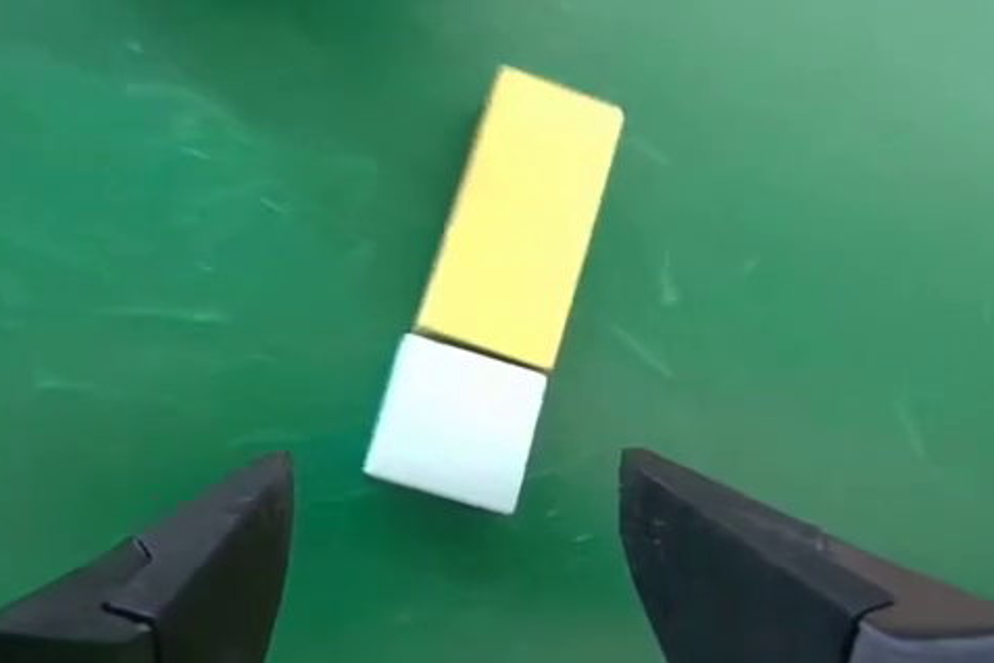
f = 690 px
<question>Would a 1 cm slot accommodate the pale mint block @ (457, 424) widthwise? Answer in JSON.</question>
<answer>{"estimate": false}</answer>
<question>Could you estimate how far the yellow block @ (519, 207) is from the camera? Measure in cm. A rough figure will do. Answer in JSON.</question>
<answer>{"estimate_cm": 15}</answer>
